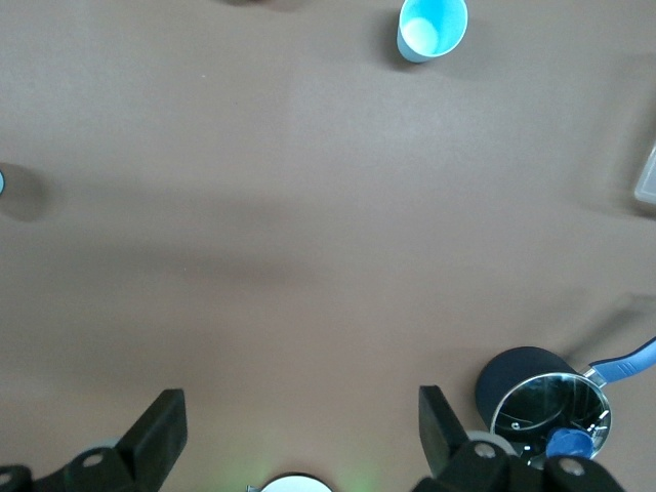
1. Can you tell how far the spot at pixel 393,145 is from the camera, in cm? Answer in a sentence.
Seen from the camera, the spot at pixel 393,145 lies at a depth of 55.5 centimeters.
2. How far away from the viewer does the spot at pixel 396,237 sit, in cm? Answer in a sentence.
Looking through the camera, the spot at pixel 396,237 is about 58.5 centimeters away.
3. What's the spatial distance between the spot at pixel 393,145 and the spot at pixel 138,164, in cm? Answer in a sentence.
The actual distance between the spot at pixel 393,145 and the spot at pixel 138,164 is close to 36.1 centimeters.
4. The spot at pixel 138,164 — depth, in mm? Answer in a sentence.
From where the picture was taken, the spot at pixel 138,164 is about 561 millimeters away.
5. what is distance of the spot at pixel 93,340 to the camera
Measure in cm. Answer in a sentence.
From the lens, the spot at pixel 93,340 is about 62.8 centimeters away.
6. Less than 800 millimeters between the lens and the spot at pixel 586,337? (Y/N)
Y.
